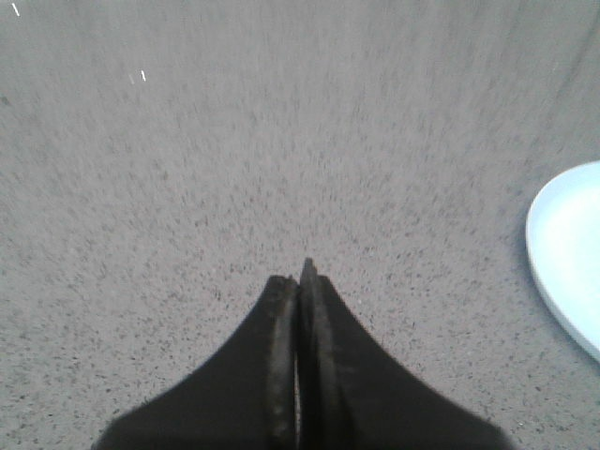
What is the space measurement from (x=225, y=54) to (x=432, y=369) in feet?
1.24

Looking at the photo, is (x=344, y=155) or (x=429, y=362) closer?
(x=429, y=362)

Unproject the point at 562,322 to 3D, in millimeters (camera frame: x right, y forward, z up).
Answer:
(148, 263, -67)

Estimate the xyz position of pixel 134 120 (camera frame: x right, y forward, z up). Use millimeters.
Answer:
(-150, 417, 76)

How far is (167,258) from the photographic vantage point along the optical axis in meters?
0.31

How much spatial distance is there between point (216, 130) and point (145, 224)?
11.5 cm

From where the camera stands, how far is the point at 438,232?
32.1 cm

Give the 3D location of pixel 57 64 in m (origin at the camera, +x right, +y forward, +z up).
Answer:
(-0.254, 0.484, 0.146)

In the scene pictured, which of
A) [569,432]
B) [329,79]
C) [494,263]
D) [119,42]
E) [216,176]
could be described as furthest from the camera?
[119,42]

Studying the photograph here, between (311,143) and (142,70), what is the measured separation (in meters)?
0.21

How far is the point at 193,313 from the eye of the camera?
11.04 inches

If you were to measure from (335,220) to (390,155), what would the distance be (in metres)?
0.09

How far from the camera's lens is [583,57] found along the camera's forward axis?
1.574 feet

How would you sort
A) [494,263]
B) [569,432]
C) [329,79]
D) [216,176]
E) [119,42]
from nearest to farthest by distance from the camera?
[569,432], [494,263], [216,176], [329,79], [119,42]

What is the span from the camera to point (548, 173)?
1.184 feet

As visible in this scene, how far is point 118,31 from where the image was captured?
53.1 cm

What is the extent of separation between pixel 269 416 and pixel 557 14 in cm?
62.4

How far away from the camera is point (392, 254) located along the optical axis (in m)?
0.31

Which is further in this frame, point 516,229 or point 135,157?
point 135,157

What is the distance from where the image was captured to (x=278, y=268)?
0.30 m

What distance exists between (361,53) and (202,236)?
283 millimetres

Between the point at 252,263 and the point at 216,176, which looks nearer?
the point at 252,263

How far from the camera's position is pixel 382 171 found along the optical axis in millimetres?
366
